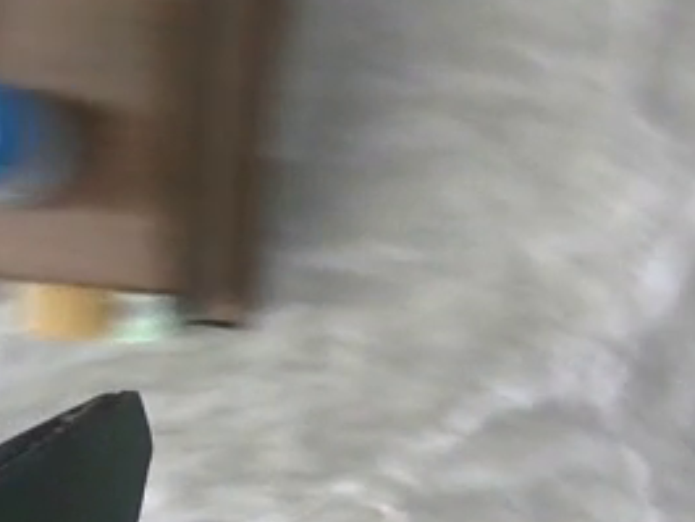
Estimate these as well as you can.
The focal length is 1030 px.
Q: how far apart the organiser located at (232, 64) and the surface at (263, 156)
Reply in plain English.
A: That's roughly 11.5 centimetres.
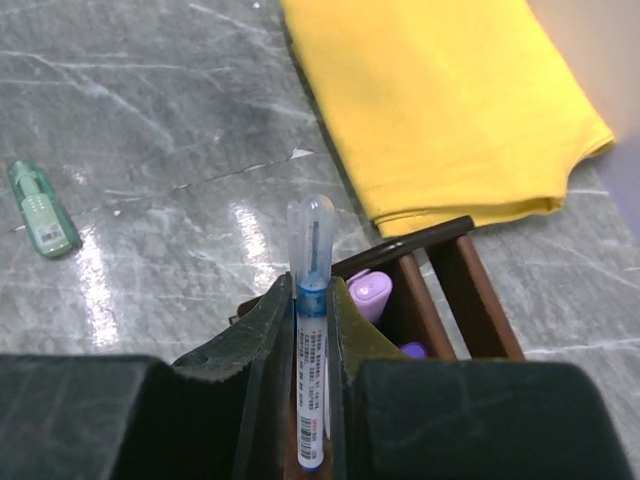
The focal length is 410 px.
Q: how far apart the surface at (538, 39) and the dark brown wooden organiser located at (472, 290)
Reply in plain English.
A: That's roughly 34.1 centimetres.
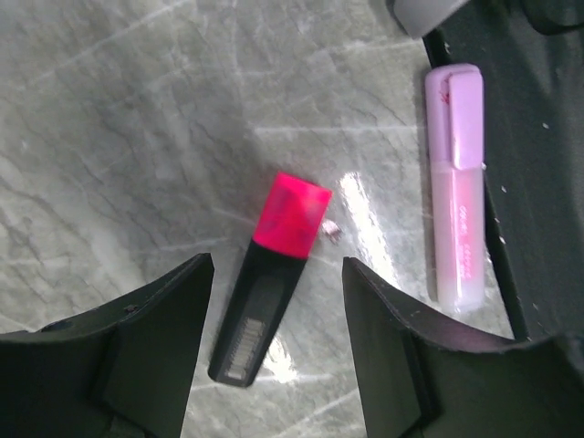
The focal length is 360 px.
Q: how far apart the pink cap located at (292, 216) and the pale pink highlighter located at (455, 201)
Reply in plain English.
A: That's roughly 7.7 centimetres.
